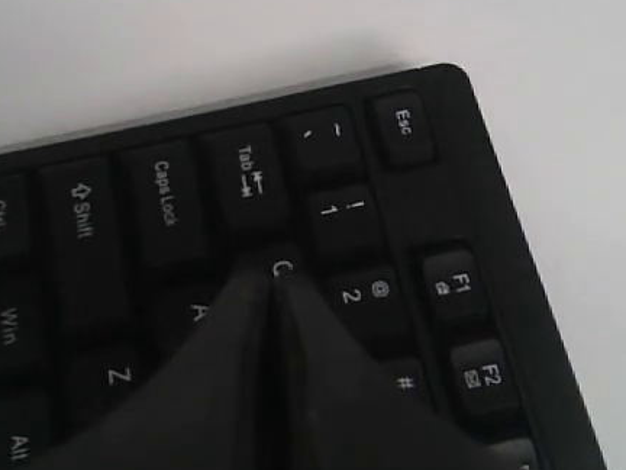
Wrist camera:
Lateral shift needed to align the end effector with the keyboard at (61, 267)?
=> 4.4 centimeters to the left.
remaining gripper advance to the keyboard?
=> About 3.6 centimeters.
